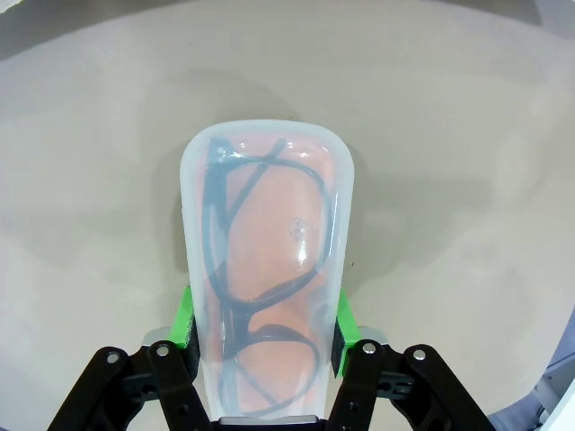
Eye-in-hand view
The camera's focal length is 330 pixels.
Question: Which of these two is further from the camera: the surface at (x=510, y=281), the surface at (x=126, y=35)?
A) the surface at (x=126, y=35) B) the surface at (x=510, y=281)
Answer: B

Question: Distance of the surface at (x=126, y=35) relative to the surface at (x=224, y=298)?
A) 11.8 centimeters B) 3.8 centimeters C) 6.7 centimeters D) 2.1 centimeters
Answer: A

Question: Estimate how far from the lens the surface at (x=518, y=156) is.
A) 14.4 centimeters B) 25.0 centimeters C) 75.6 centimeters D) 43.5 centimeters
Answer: A

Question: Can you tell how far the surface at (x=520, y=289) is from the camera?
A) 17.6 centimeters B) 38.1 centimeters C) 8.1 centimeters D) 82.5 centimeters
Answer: A

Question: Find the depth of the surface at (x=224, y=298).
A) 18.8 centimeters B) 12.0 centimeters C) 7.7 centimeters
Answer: B

